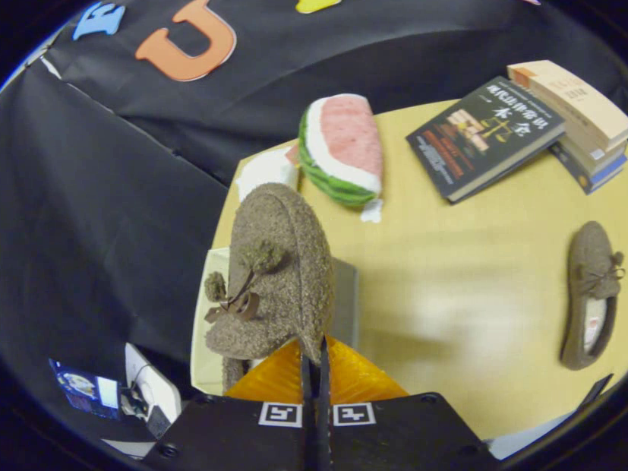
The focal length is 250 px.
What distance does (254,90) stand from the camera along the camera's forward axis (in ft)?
1.993

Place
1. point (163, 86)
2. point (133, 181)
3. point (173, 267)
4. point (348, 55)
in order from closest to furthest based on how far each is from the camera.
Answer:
point (348, 55)
point (163, 86)
point (133, 181)
point (173, 267)

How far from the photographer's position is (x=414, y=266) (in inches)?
14.01

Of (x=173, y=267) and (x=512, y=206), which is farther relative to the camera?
(x=173, y=267)

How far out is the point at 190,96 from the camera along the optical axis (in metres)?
0.618

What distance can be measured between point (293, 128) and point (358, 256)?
586 millimetres

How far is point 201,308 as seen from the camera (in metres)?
0.352

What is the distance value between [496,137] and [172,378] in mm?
1457

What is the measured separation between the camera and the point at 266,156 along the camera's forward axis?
0.525 metres

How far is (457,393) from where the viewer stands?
0.224 m

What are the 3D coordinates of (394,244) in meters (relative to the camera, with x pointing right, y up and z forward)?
(0.134, -0.017, 0.393)

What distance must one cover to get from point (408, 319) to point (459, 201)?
236 millimetres

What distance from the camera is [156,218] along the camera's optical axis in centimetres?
87.6

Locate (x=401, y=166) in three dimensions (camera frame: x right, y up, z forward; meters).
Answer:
(0.174, 0.158, 0.451)

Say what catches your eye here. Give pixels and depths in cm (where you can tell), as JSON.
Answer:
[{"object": "lifted shoe", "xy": [275, 272]}, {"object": "box", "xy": [347, 295], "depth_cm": 34.9}]

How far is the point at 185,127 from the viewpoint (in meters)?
0.755

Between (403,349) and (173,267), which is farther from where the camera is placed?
(173,267)

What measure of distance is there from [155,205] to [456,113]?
3.526 feet
